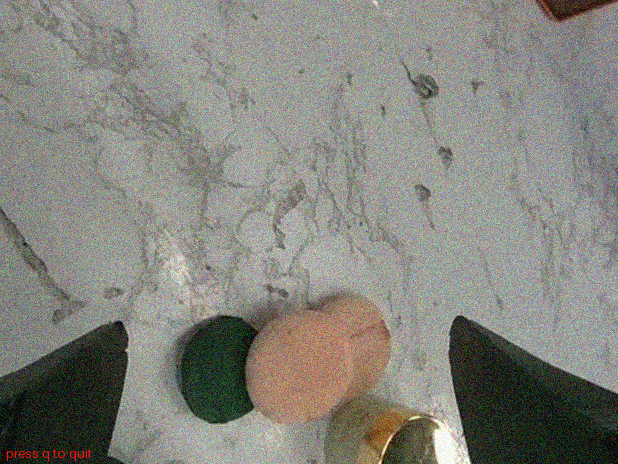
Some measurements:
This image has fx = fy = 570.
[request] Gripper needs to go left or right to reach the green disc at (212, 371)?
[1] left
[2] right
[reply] [1]
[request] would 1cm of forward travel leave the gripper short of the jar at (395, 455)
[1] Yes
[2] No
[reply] [1]
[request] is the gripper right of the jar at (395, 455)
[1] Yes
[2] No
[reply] [2]
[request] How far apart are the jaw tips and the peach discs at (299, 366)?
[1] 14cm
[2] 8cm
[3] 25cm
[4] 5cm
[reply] [1]
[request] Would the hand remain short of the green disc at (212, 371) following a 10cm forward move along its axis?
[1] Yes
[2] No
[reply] [2]
